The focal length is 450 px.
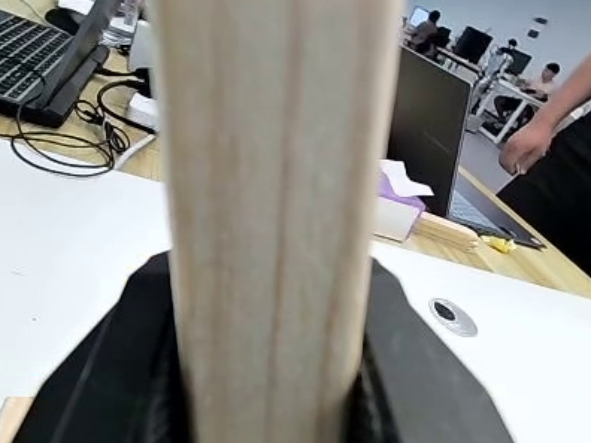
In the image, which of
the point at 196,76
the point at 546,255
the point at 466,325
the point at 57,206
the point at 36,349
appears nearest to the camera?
the point at 196,76

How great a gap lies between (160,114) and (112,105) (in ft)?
2.164

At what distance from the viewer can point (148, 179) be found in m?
0.528

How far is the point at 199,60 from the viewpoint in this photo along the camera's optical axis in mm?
49

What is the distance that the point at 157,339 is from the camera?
0.062 meters

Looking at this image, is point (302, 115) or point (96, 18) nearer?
point (302, 115)

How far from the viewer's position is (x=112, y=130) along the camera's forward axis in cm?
56.6

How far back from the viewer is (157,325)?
0.212 ft

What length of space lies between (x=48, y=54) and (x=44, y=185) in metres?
0.331

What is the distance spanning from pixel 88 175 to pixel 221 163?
464mm

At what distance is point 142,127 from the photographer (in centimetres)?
61.9

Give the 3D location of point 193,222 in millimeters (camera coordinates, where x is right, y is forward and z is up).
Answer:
(-13, 55, 0)

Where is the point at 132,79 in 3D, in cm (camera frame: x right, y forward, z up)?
(-25.2, 69.1, 21.8)

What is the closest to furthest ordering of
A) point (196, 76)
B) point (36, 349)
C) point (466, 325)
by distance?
point (196, 76) < point (36, 349) < point (466, 325)

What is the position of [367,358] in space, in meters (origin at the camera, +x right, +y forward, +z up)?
(0.010, 0.062, -0.019)

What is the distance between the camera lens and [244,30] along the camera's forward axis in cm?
4.8

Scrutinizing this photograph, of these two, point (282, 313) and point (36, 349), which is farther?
point (36, 349)

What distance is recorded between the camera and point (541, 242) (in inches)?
37.27

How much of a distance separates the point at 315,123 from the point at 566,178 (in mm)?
1242

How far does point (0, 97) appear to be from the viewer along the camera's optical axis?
49.5 centimetres

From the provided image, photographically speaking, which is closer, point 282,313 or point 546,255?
point 282,313

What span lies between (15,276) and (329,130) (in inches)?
13.51
